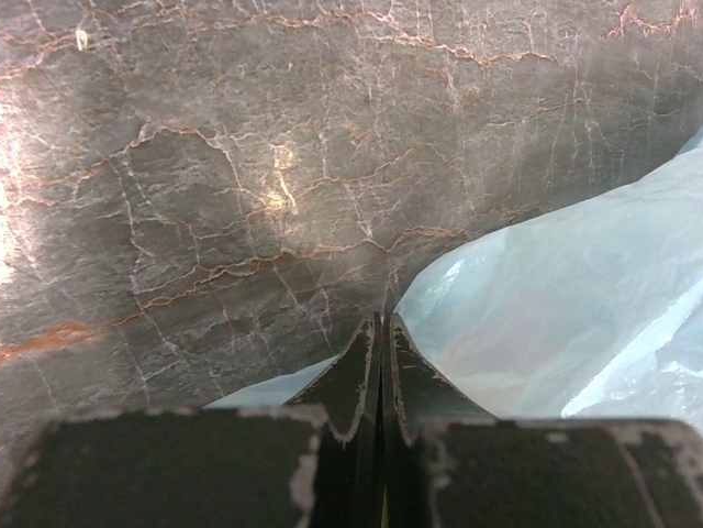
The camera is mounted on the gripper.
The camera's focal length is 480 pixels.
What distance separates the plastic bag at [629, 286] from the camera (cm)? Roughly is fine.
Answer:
16 cm
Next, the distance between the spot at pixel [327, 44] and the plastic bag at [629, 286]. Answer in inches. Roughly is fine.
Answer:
5 in
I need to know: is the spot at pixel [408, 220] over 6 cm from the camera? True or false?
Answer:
true
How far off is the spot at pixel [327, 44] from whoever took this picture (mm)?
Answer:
119 mm
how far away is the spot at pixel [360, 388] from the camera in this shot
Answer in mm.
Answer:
88 mm
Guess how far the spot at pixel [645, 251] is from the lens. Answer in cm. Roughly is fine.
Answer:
17 cm
